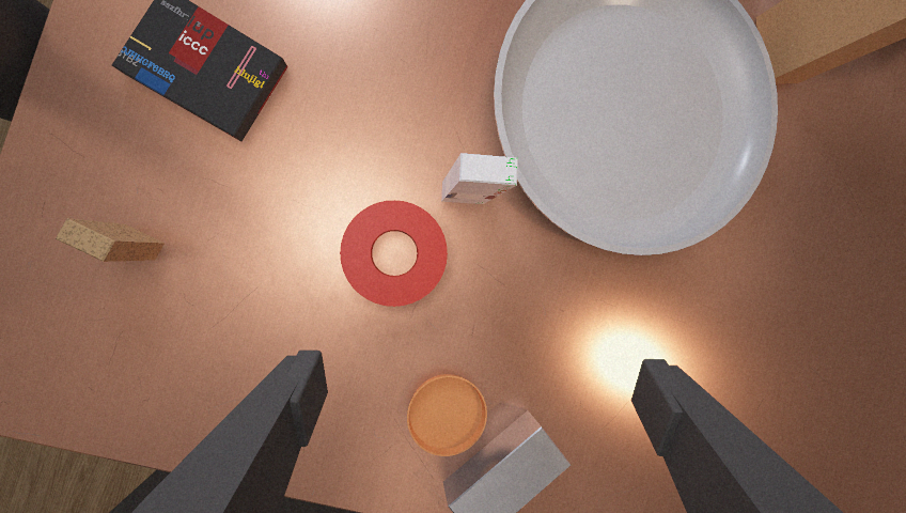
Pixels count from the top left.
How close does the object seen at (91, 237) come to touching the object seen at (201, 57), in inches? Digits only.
3.3
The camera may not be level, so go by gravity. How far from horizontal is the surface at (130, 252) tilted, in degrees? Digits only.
90
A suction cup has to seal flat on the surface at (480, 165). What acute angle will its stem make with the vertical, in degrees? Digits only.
0
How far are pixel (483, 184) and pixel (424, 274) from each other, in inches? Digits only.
3.4
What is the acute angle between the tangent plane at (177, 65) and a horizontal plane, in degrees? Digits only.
0
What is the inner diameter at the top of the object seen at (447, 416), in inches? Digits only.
2.2
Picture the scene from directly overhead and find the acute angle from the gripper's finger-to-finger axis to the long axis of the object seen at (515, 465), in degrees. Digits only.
39
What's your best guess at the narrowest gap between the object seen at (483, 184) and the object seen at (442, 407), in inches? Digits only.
4.9
